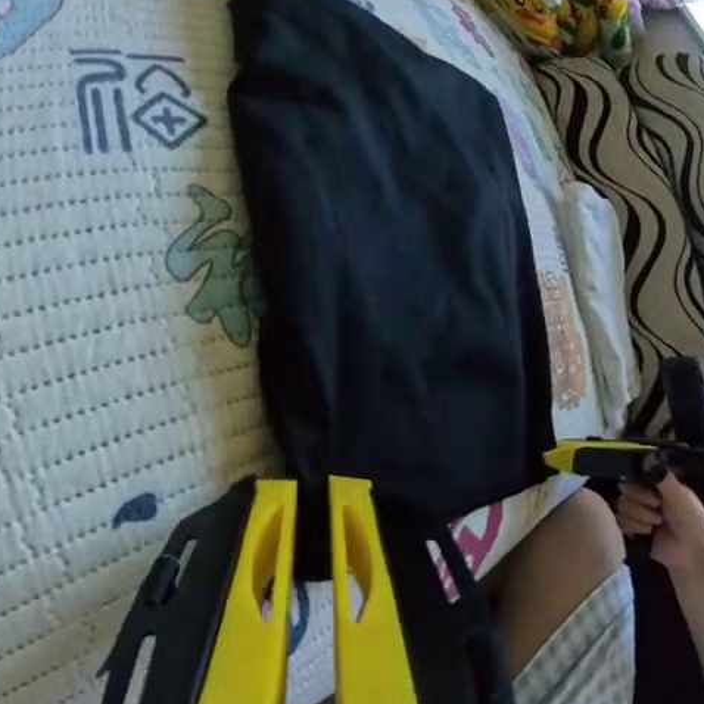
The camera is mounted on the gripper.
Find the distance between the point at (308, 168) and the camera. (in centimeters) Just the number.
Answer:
20.2
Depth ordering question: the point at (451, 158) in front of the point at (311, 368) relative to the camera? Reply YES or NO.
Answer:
NO
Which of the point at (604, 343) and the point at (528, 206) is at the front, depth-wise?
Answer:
point at (528, 206)
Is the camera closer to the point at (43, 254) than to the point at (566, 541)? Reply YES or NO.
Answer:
YES
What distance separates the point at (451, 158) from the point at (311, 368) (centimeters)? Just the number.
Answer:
22.1
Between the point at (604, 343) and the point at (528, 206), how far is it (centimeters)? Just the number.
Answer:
25.4
